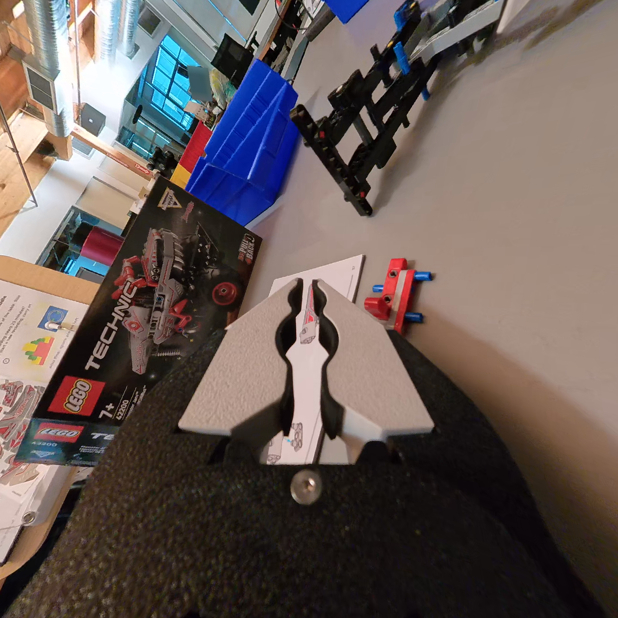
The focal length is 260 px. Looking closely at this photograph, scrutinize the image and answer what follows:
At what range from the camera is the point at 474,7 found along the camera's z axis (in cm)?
15.7

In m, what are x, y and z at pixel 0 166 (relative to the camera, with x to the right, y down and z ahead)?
(-5.368, -2.475, 4.516)

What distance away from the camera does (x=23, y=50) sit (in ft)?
12.60

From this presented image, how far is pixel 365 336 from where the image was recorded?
94 millimetres

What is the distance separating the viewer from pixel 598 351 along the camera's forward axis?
0.281 ft

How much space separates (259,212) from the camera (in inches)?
16.61

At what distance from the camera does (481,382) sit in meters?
0.11

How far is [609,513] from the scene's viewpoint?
7.2cm

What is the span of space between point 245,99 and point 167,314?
1.356 feet

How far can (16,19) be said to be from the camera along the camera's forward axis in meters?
3.47

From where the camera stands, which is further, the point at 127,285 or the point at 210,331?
the point at 210,331

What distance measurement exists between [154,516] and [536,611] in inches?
2.39

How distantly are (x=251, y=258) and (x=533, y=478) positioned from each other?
337 millimetres

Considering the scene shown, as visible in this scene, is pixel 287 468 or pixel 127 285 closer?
pixel 287 468

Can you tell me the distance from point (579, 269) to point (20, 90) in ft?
22.67

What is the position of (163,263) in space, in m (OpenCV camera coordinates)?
(-0.159, -0.050, 0.285)

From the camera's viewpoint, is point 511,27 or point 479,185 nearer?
point 479,185

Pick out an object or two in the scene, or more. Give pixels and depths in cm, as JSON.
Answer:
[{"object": "instruction booklet", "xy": [337, 274], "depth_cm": 20.5}, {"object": "grey table", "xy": [501, 234], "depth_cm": 12.4}, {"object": "long black Technic chassis", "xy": [361, 134], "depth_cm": 18.4}]
